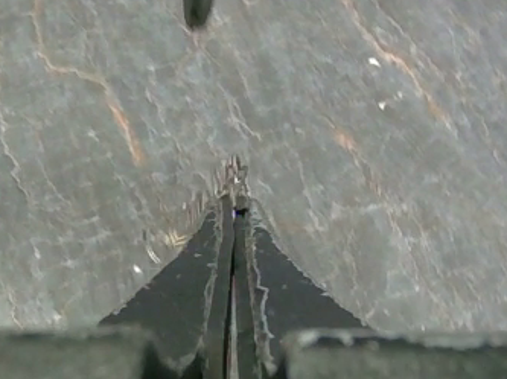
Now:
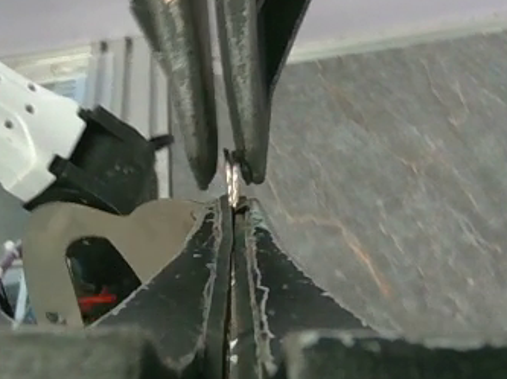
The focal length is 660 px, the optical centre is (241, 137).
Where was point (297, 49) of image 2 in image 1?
out of view
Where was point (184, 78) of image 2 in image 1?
moved
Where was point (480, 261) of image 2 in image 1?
[238, 145]
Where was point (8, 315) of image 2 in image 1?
out of view
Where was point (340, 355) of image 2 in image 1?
on the gripper
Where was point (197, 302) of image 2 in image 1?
on the gripper
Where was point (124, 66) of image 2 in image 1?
out of view
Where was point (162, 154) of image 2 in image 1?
out of view
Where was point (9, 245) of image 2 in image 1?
out of view
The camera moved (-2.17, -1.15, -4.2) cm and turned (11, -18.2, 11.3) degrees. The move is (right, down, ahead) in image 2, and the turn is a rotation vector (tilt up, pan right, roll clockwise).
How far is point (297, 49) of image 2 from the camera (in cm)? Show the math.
Same point in image 1: out of view, so can't triangulate
Estimated depth ≈ 71.7 cm
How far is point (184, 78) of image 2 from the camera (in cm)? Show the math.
Same point in image 1: it moved, so can't triangulate
Estimated depth ≈ 14.3 cm
